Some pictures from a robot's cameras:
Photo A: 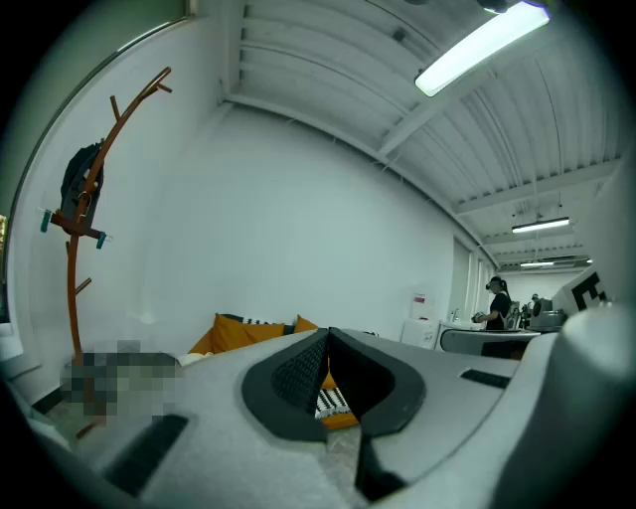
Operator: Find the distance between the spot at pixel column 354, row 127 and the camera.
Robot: Its depth is about 1.45 m.
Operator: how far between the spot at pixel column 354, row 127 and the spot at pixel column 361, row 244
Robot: Straight line: 1.41 m.
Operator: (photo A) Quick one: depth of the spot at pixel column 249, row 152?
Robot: Roughly 1.21 m.
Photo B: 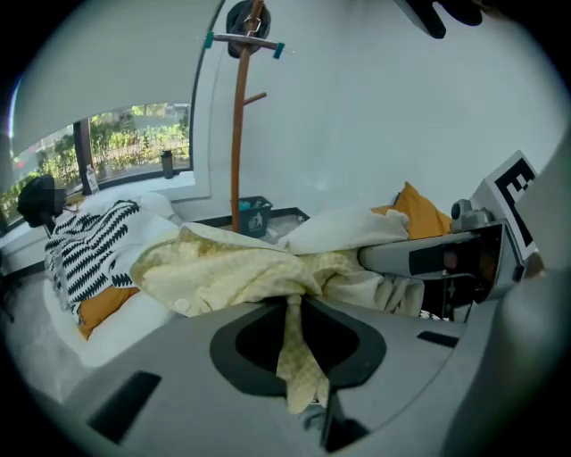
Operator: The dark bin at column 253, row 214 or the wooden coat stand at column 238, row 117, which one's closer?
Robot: The closer one is the wooden coat stand.
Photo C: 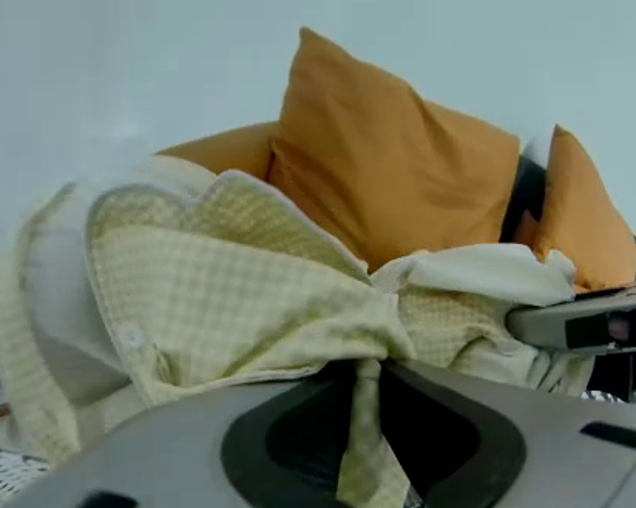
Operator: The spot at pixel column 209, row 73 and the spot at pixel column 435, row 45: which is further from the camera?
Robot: The spot at pixel column 209, row 73.
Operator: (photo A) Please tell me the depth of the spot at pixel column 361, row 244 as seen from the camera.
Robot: It's roughly 1.54 m from the lens.
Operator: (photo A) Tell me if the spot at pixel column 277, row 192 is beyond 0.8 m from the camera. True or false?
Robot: True
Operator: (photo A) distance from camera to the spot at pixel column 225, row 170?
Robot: 1.13 m.
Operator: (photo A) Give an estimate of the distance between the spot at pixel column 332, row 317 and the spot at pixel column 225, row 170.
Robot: roughly 1.69 m
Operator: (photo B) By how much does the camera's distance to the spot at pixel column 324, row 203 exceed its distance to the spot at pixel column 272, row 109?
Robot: About 0.48 m.
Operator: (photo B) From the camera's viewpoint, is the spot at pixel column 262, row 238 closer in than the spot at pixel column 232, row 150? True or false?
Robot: False
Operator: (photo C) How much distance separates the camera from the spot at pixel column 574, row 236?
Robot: Estimated at 0.28 m.
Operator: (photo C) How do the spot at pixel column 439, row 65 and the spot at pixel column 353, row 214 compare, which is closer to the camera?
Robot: The spot at pixel column 353, row 214.
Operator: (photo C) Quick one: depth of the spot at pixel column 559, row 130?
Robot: 0.34 m, roughly.
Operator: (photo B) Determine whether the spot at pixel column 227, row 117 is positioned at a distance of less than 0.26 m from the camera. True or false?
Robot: False
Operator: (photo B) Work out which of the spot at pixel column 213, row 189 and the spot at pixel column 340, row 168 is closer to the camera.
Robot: The spot at pixel column 213, row 189 is in front.
